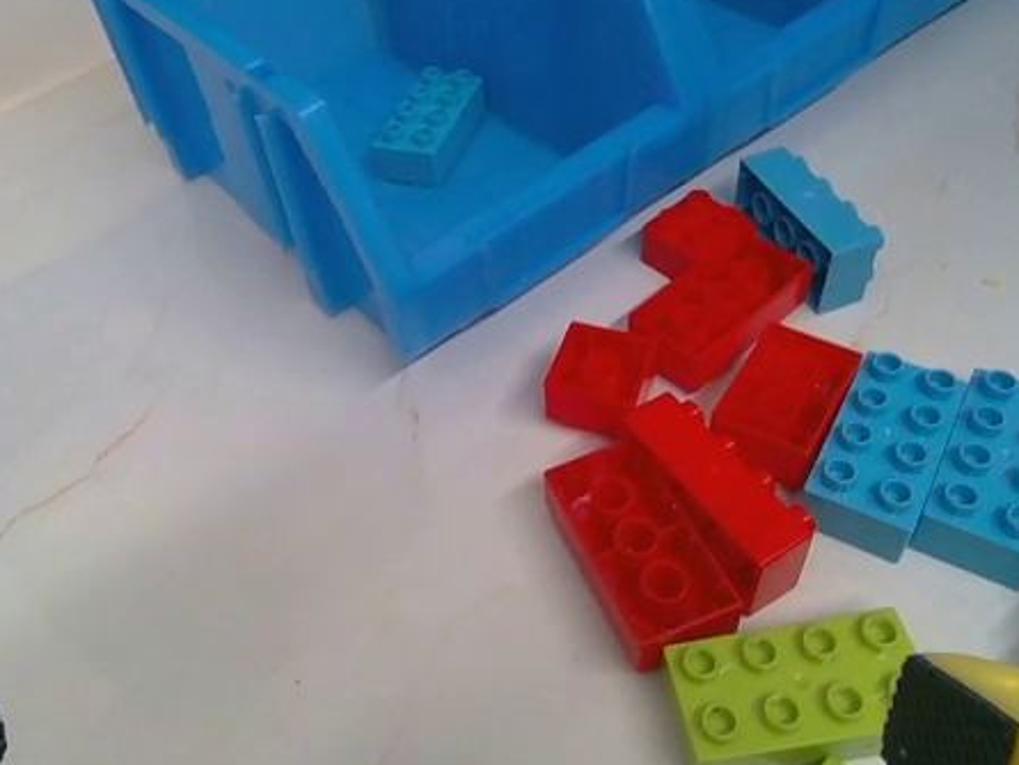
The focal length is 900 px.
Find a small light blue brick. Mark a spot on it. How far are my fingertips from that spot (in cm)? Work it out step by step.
Where the fingertips would meet: at (435, 702), depth: about 9.4 cm
Small light blue brick: at (793, 202), depth: about 33.7 cm
Forward = object depth - fingertip depth = 33.7 - 9.4 = 24.3 cm
Right of the fingertips: about 13.9 cm
Down from the fingertips: about -9.7 cm
Total distance = sqrt(forward^2 + right^2 + down^2) = sqrt(24.3^2 + 13.9^2 + (-9.7)^2) = 29.6 cm
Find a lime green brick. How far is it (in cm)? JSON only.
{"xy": [777, 699], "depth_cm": 22.9}
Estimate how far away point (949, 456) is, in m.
0.270
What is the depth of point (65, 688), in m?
0.281
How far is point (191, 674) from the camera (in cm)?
27.9
